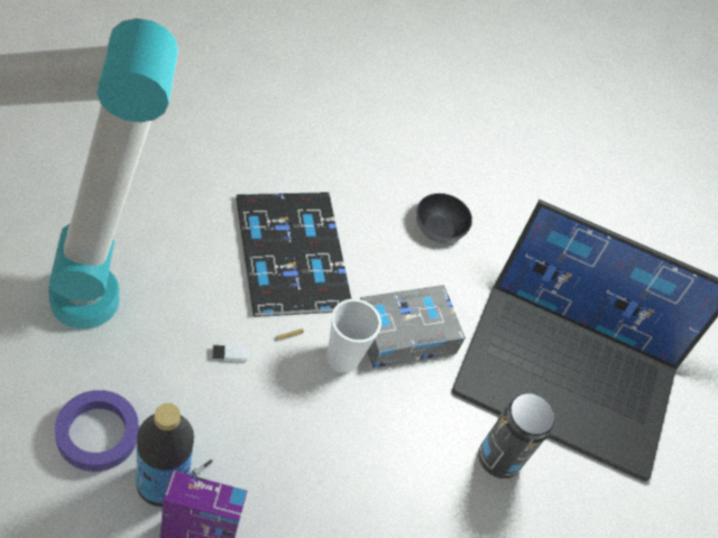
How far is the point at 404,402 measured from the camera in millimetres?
1475

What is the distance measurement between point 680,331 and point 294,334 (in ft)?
1.961

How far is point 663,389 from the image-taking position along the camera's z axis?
5.131 ft

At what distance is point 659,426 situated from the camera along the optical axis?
4.998ft

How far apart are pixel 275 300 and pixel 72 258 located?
0.324 metres

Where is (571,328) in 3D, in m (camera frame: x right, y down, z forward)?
(0.342, 0.097, 1.596)

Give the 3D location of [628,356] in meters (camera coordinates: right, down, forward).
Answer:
(0.431, 0.141, 1.586)

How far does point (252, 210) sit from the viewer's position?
1607 millimetres

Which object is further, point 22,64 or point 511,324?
point 511,324

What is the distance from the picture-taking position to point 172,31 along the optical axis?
5.970ft

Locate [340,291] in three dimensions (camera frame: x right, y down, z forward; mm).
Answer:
(-29, 36, 1550)

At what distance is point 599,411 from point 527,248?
274 mm

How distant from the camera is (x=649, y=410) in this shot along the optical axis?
60.48 inches

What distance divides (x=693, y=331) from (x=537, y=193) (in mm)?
385

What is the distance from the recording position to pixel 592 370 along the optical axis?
1.557m

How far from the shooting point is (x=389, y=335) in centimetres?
147.7

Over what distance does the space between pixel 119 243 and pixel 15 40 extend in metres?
0.473

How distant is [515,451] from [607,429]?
0.721 ft

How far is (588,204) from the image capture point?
1.775 meters
